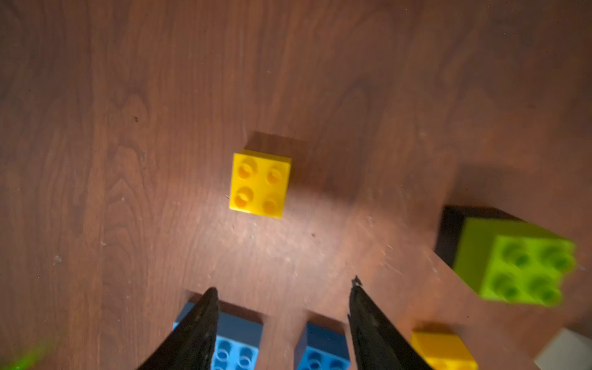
What offset, measured in the gripper's frame, separates the fingertips from the small square blue four-stud brick at (321, 352)?
A) right by 2.1 cm, then down by 7.4 cm, then forward by 1.7 cm
B) left by 2.1 cm, then up by 7.4 cm, then forward by 1.7 cm
C) left by 2.1 cm, then down by 7.4 cm, then forward by 1.7 cm
D) right by 2.1 cm, then up by 7.4 cm, then forward by 1.7 cm
A)
Before approaching the lime green lego brick at (515, 261), how far must I move horizontally and vertically to be lined up?
A) left by 10.2 cm, then up by 1.6 cm
B) right by 10.2 cm, then up by 1.6 cm
B)
From the wrist cam's point of view, where is the yellow brick at (260, 170) relative to the gripper's aim, horizontally and vertically?
A) left by 1.8 cm, then down by 4.2 cm
B) left by 1.8 cm, then up by 4.2 cm
B)
